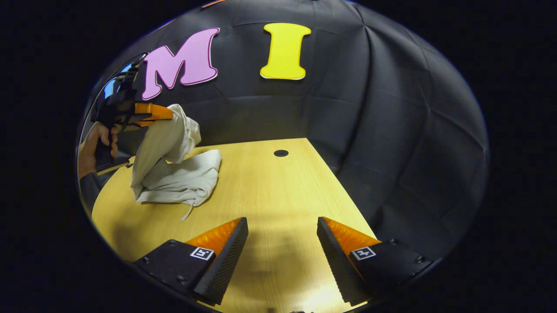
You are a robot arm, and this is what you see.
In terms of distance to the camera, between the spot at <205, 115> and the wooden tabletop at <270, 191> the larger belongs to the spot at <205, 115>.
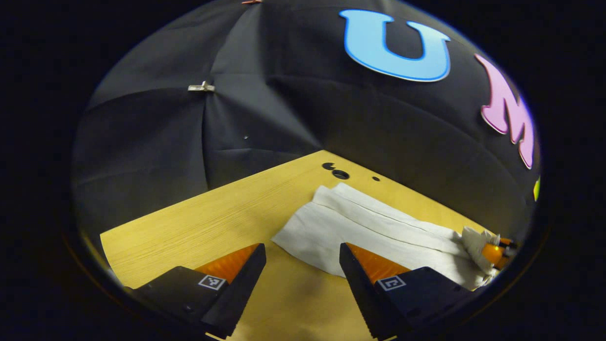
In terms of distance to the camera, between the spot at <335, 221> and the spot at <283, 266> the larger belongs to the spot at <335, 221>.
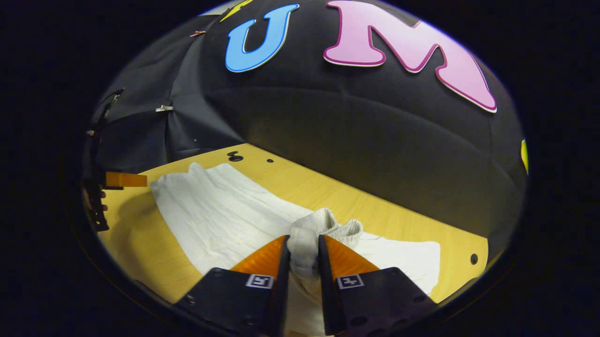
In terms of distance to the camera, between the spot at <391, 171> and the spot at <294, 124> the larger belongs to the spot at <294, 124>.
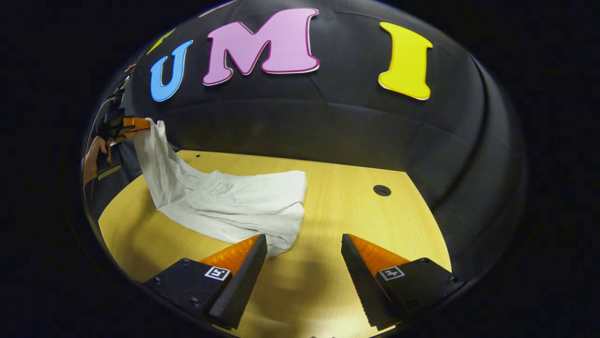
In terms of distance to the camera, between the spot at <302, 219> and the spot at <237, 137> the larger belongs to the spot at <237, 137>.
